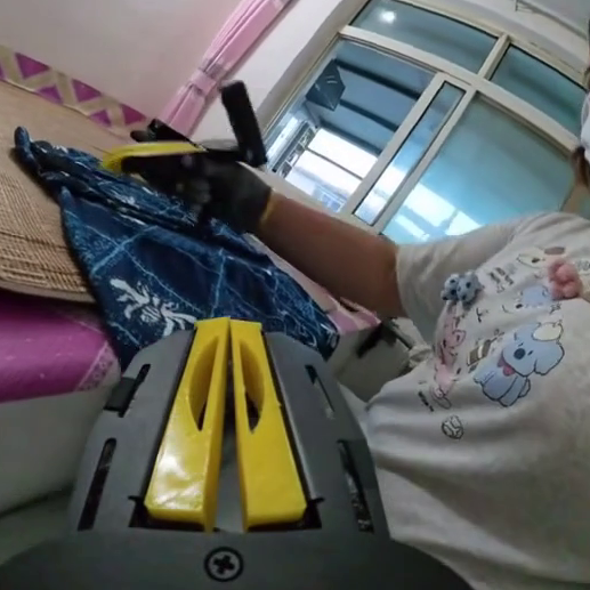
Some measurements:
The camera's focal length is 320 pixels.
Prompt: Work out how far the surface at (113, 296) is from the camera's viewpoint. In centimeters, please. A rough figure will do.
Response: Approximately 26 cm.

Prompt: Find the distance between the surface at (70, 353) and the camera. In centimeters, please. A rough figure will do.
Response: Approximately 19 cm.

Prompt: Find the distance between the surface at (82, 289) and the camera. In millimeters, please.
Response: Approximately 247 mm.

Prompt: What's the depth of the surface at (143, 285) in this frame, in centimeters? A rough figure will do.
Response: Approximately 31 cm.

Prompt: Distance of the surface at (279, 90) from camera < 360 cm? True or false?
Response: True.

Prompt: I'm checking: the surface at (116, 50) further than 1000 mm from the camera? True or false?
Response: True.

